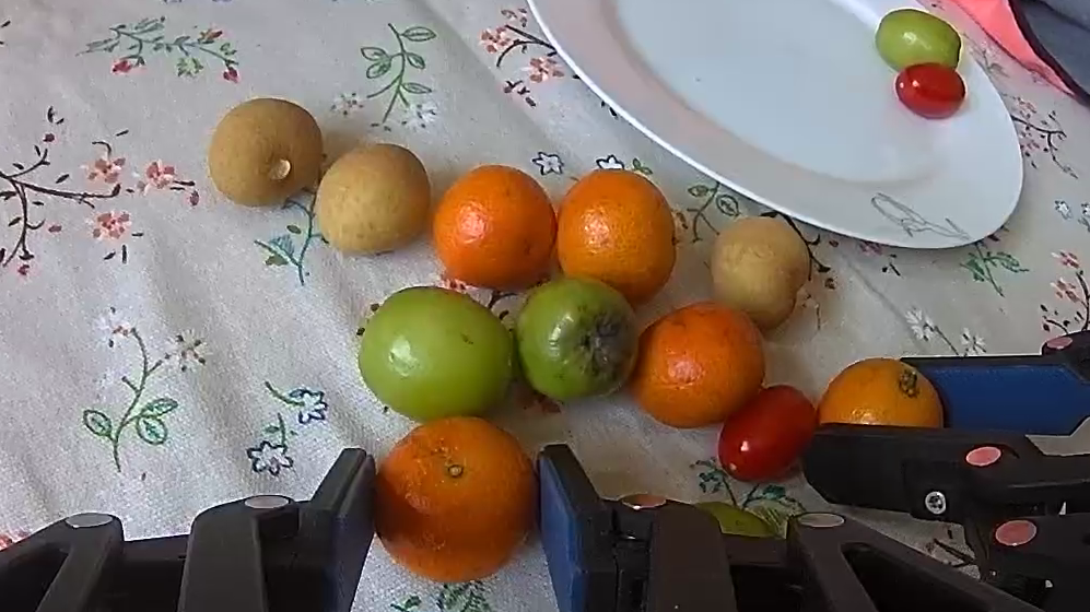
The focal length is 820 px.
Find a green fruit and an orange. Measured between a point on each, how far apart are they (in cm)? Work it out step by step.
Green fruit: pixel (434, 352), depth ~ 16.7 cm
Orange: pixel (458, 484), depth ~ 14.6 cm
Difference in the image plane ~ 2.3 cm
Depth difference = 16.7 - 14.6 = 2.1 cm
Distance = sqrt(difference in the image plane**2 + depth difference**2) = sqrt(2.3**2 + 2.1**2) = 3.1 cm
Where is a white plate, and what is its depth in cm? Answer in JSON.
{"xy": [725, 26], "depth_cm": 28.6}
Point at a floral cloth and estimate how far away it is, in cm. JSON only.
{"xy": [9, 317], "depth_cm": 18.3}
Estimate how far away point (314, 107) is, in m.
0.238
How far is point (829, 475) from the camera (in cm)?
16.5
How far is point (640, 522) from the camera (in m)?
0.107
